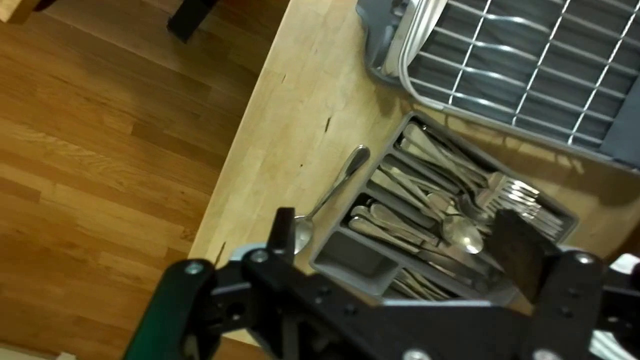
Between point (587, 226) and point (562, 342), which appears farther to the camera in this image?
point (587, 226)

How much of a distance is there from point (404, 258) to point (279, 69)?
309 millimetres

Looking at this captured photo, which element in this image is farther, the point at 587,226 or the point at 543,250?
the point at 587,226

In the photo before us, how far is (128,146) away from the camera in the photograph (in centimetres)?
136.0

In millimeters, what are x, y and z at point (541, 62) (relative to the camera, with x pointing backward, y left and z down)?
(-445, -265, -144)

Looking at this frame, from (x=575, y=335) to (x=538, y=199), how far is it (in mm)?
507

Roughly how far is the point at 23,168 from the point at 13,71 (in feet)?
1.156

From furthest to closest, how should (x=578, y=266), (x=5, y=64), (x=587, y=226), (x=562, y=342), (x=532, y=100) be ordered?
(x=5, y=64) → (x=587, y=226) → (x=532, y=100) → (x=578, y=266) → (x=562, y=342)

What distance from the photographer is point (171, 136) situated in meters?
1.359

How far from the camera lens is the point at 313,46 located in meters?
0.457

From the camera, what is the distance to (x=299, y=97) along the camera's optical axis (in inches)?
18.76

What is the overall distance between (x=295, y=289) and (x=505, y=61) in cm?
45.4

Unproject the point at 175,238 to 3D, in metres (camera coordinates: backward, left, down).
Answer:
(-1.507, 0.606, 0.235)

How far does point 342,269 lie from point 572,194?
367 millimetres

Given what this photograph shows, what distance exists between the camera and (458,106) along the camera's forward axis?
1.471 ft

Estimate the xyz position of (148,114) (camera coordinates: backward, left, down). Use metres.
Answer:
(-1.325, 0.630, -0.240)

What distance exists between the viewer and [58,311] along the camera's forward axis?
1589 millimetres

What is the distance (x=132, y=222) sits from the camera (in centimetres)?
147.2

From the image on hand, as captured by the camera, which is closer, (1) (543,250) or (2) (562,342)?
(2) (562,342)

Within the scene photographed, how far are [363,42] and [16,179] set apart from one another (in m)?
1.508

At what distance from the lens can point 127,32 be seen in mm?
1222

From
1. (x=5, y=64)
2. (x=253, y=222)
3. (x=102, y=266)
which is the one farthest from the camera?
(x=102, y=266)

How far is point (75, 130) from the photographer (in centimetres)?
132.4
